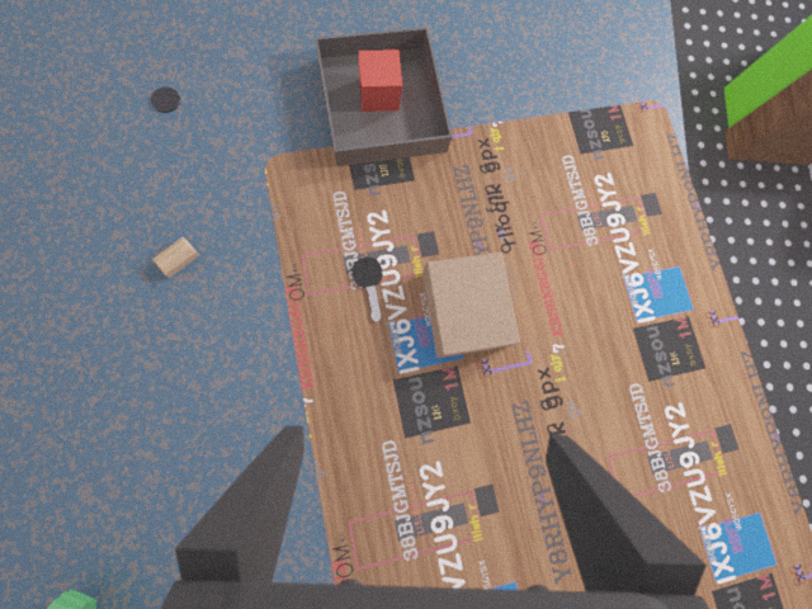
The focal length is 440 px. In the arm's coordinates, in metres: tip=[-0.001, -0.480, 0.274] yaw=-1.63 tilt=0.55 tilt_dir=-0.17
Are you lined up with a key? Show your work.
Key: pixel (368, 281)
Spot straight below the gripper: (391, 409)
Offset right in the picture: about -0.023 m
Offset up in the picture: about 0.101 m
Picture right, in the arm's axes = (cos(yaw), sin(yaw)) = (cos(-1.63), sin(-1.63)) = (-0.059, -0.998)
Picture up, in the arm's axes = (-sin(yaw), cos(yaw)) = (0.998, -0.059)
Move = offset right * picture right + offset up * picture up = -0.023 * (-0.059, -0.998) + 0.101 * (0.998, -0.059) = (0.102, 0.017) m
Goal = tip + move = (-0.001, -0.480) + (0.102, 0.017) = (0.101, -0.463) m
Length of the move = sqrt(0.102^2 + 0.017^2) = 0.103 m
Lined up (within 0.02 m)? 0.103 >= 0.02, so no
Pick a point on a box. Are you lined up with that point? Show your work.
Box: pixel (470, 305)
Spot straight below the gripper: (391, 409)
Offset right in the picture: about 0.054 m
Offset up in the picture: about 0.080 m
Picture right, in the arm's axes = (cos(yaw), sin(yaw)) = (cos(-1.63), sin(-1.63)) = (-0.059, -0.998)
Picture up, in the arm's axes = (-sin(yaw), cos(yaw)) = (0.998, -0.059)
Move = offset right * picture right + offset up * picture up = 0.054 * (-0.059, -0.998) + 0.080 * (0.998, -0.059) = (0.077, -0.059) m
Goal = tip + move = (-0.001, -0.480) + (0.077, -0.059) = (0.076, -0.539) m
Length of the move = sqrt(0.077^2 + (-0.059)^2) = 0.097 m
Lined up (within 0.02 m)? 0.097 >= 0.02, so no
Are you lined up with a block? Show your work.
Block: pixel (175, 256)
Spot straight below the gripper: (391, 409)
Offset right in the picture: about -0.172 m
Offset up in the picture: about 0.110 m
Picture right, in the arm's axes = (cos(yaw), sin(yaw)) = (cos(-1.63), sin(-1.63)) = (-0.059, -0.998)
Picture up, in the arm's axes = (-sin(yaw), cos(yaw)) = (0.998, -0.059)
Move = offset right * picture right + offset up * picture up = -0.172 * (-0.059, -0.998) + 0.110 * (0.998, -0.059) = (0.120, 0.165) m
Goal = tip + move = (-0.001, -0.480) + (0.120, 0.165) = (0.119, -0.315) m
Length of the move = sqrt(0.120^2 + 0.165^2) = 0.204 m
Lined up (within 0.02 m)? 0.204 >= 0.02, so no
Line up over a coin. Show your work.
Coin: pixel (165, 99)
Spot straight below the gripper: (391, 409)
Offset right in the picture: about -0.202 m
Offset up in the picture: about 0.248 m
Picture right, in the arm's axes = (cos(yaw), sin(yaw)) = (cos(-1.63), sin(-1.63)) = (-0.059, -0.998)
Picture up, in the arm's axes = (-sin(yaw), cos(yaw)) = (0.998, -0.059)
Move = offset right * picture right + offset up * picture up = -0.202 * (-0.059, -0.998) + 0.248 * (0.998, -0.059) = (0.259, 0.187) m
Goal = tip + move = (-0.001, -0.480) + (0.259, 0.187) = (0.258, -0.293) m
Length of the move = sqrt(0.259^2 + 0.187^2) = 0.319 m
Already lined up (within 0.02 m)? 0.319 >= 0.02, so no
